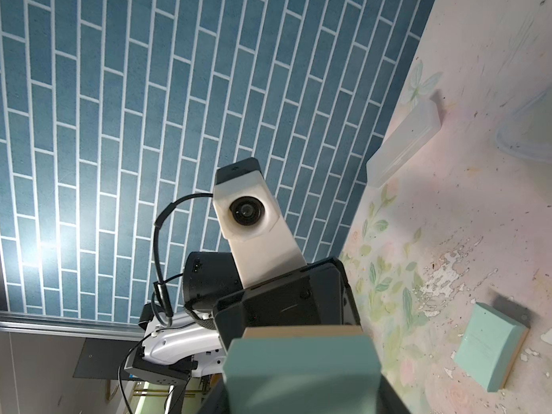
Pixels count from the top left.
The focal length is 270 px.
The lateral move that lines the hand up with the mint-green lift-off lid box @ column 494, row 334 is 8.8 inches to the right.
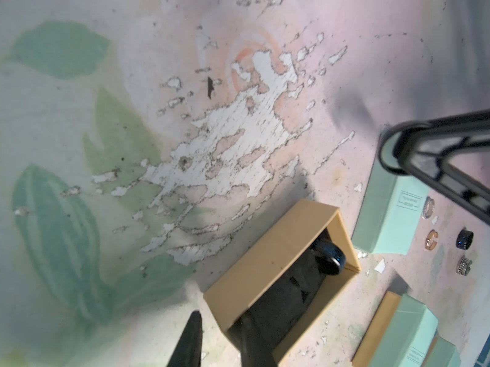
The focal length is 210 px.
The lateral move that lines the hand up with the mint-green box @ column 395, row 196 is 4.6 inches to the right.
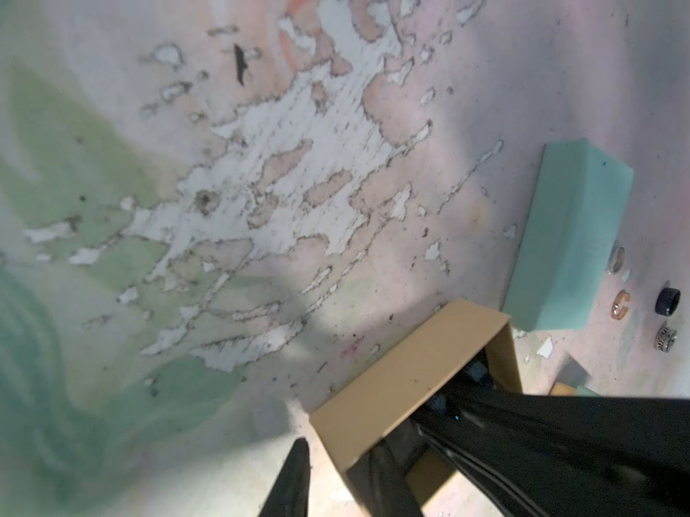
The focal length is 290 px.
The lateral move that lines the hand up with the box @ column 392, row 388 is 0.7 inches to the right.
